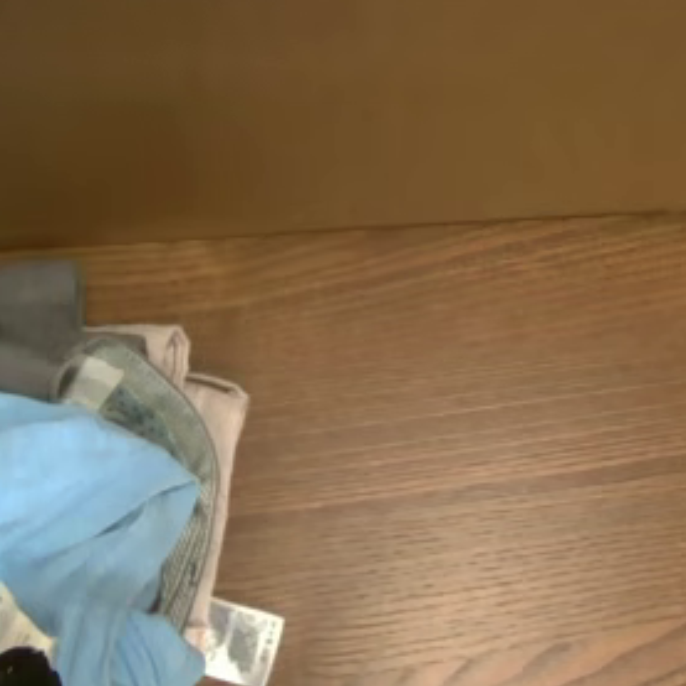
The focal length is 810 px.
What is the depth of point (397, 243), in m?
0.488
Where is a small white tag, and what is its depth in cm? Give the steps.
Location: (248, 630)
Edge pixels: (228, 682), (248, 608)
Apparent size = √((248 - 228)² + (682 - 608)²) = 77 px
True size ≈ 3.6 cm
Distance = focal length · true size / apparent size = 810 · 3.6 / 77 = 37.9 cm
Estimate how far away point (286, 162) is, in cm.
39.9
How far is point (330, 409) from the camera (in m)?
0.449
